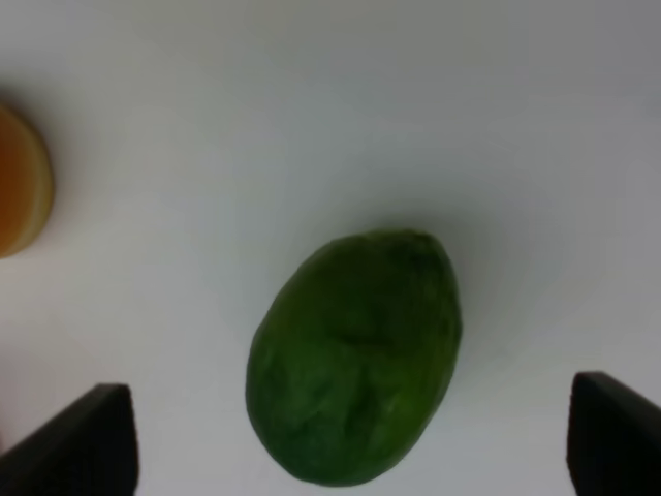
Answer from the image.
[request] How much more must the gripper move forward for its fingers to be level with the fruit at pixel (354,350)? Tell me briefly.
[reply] Roughly 0.041 m.
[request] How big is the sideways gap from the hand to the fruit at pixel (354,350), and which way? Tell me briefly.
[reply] About 0.002 m to the right, I think.
